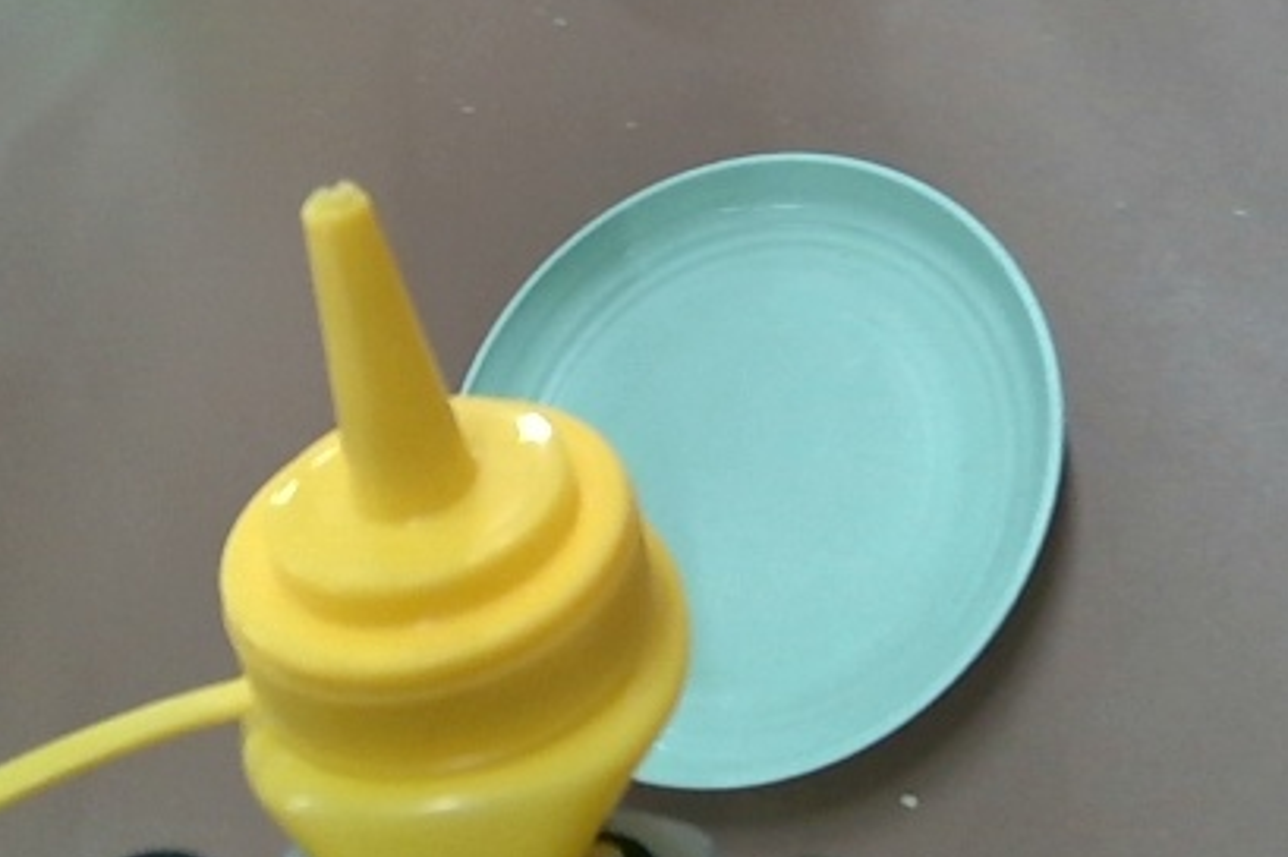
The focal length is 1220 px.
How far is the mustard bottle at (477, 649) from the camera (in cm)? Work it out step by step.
Real size ≈ 4.0 cm
Opposite edges: (222, 592), (677, 695)
Size in pixels = √((677 - 222)² + (695 - 592)²) = 467 px
Distance from the camera = focal length × real size / size in pixels = 1220 × 4.0 / 467 = 10.4 cm
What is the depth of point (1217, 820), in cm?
28.6
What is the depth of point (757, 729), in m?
0.332
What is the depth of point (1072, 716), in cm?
31.1
